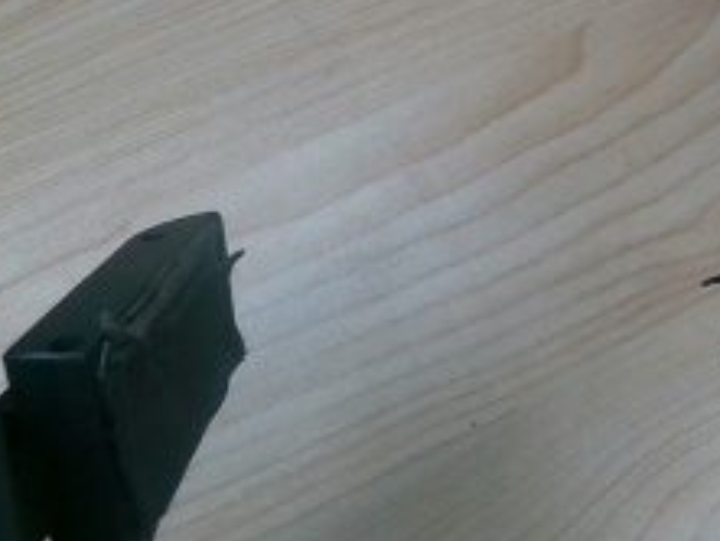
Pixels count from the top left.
Question: how much further back is the spot at (558, 4) compared to the spot at (555, 255)
(in cm) No need to be exact.
Answer: Roughly 3 cm

Question: Quick one: depth of the spot at (24, 474) in cm? No need to be exact.
Answer: Roughly 7 cm

Question: Which of the spot at (92, 340) and the spot at (219, 363) is at the greater distance from the camera?
Answer: The spot at (219, 363)

Question: Depth of the spot at (636, 307) from the viewer in cm? No need to be exact.
Answer: Roughly 16 cm

Question: In this picture, how far from the camera is the spot at (356, 115) in cm? No need to be exact.
Answer: Roughly 19 cm

Question: Please estimate how far the spot at (219, 363) lies from the spot at (24, 474). (in cm) No need to be exact.
Answer: Roughly 3 cm

